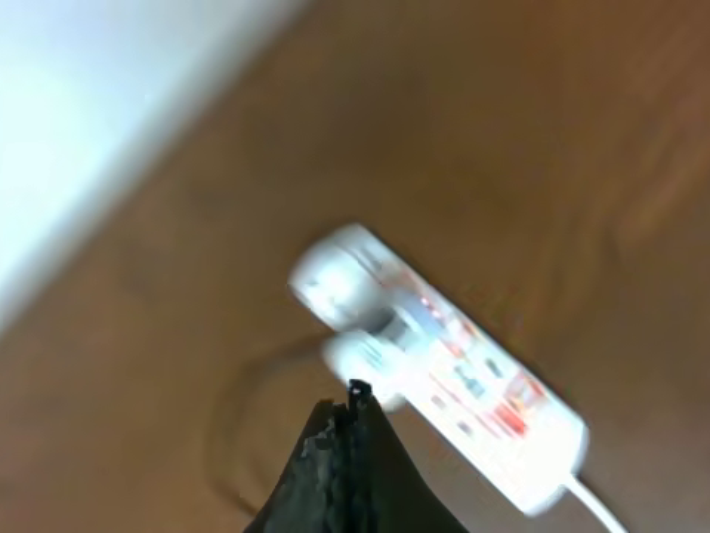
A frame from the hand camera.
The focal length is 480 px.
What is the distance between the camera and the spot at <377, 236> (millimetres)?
Its depth is about 358 millimetres.
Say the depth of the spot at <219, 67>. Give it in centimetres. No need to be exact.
Its depth is about 42 centimetres.
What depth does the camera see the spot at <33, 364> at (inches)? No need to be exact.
Its depth is about 16 inches.
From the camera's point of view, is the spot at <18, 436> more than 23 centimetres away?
yes
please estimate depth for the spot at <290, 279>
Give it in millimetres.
Somewhere near 365 millimetres.
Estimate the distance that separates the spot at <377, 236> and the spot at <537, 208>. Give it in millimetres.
My estimate is 113 millimetres.
